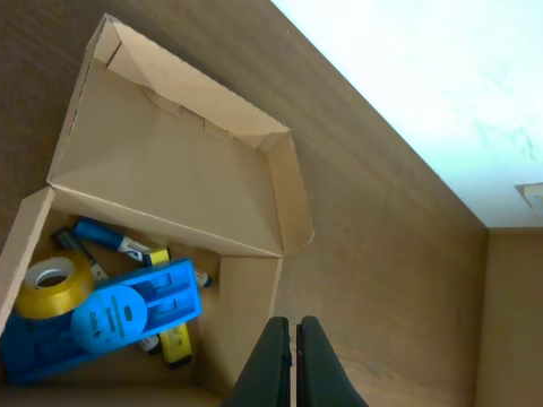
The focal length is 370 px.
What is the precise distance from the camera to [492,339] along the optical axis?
833 millimetres

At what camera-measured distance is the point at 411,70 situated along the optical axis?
0.526m

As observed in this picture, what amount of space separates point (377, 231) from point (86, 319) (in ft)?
1.478

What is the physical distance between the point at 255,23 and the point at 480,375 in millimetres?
888

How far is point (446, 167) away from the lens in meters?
0.731

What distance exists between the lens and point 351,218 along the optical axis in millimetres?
560

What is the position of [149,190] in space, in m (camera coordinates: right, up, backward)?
(-0.088, 0.009, -0.273)

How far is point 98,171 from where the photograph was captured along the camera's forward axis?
9.87 inches

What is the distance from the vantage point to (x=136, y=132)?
0.292 m

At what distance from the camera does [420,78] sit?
53.4 cm

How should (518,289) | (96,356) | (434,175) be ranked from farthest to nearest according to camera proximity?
1. (518,289)
2. (434,175)
3. (96,356)

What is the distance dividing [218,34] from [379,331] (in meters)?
0.494

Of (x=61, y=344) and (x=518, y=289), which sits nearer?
(x=61, y=344)

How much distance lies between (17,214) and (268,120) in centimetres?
23.0

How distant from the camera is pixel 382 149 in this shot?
0.633 metres

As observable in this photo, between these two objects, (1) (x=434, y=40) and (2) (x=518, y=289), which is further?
(2) (x=518, y=289)

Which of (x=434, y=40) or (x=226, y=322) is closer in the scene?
(x=226, y=322)

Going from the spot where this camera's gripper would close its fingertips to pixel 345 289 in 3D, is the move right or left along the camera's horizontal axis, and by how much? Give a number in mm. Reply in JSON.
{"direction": "right", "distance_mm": 105}

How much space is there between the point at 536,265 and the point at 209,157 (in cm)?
86.5

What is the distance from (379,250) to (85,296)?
45.5cm

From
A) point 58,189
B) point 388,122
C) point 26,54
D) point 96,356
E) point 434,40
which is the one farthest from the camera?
point 388,122

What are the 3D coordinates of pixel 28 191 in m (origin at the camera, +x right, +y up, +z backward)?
(-0.192, 0.009, -0.303)

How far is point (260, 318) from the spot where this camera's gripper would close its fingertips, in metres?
0.242

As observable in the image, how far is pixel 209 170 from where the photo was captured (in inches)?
13.05

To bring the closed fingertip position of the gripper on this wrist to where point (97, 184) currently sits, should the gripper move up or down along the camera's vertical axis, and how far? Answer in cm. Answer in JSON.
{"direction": "up", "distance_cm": 4.6}

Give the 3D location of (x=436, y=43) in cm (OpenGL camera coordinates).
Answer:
(21.8, 21.3, -47.1)

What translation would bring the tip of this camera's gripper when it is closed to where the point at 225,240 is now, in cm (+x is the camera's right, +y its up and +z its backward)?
(-4.3, 0.4, -20.8)
